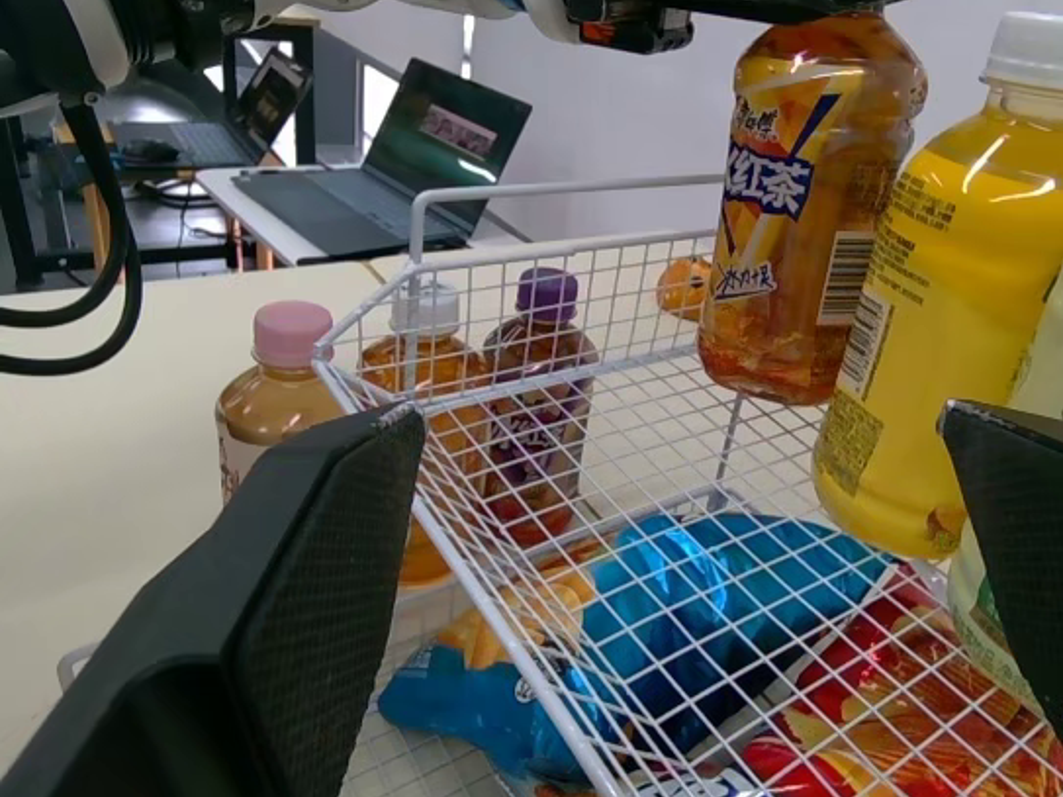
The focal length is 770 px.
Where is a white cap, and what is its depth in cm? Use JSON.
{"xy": [1050, 51], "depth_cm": 18.8}
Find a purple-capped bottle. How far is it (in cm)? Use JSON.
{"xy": [541, 420], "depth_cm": 38.8}
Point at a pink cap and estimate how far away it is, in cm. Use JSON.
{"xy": [288, 329], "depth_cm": 30.7}
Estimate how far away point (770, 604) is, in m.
0.30
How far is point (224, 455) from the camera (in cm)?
32.0
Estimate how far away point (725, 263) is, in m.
0.27
